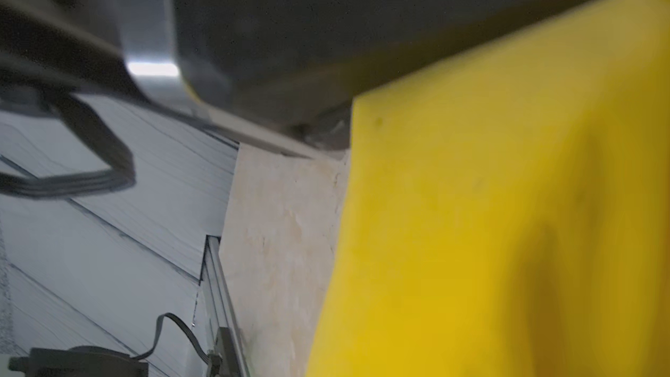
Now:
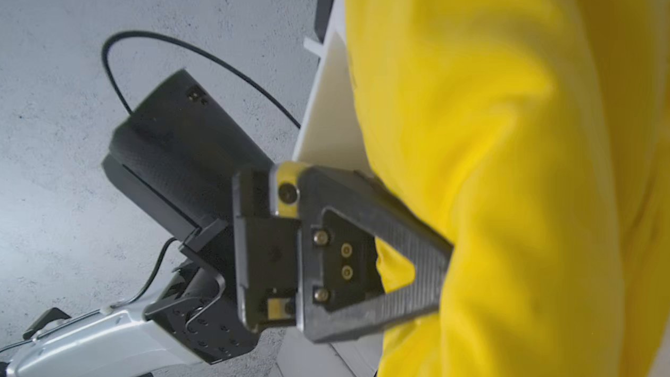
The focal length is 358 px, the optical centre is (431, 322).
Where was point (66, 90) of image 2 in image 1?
out of view
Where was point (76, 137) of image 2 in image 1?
out of view
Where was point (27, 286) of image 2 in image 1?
out of view
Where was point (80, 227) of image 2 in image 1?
out of view
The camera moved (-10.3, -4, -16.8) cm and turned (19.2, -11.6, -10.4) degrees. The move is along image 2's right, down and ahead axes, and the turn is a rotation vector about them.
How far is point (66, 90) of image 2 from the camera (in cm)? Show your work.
In image 1: out of view, so can't triangulate
Depth by eye ≈ 47.6 cm
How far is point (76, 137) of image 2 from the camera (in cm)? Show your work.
In image 1: out of view, so can't triangulate
Depth by eye ≈ 49.8 cm
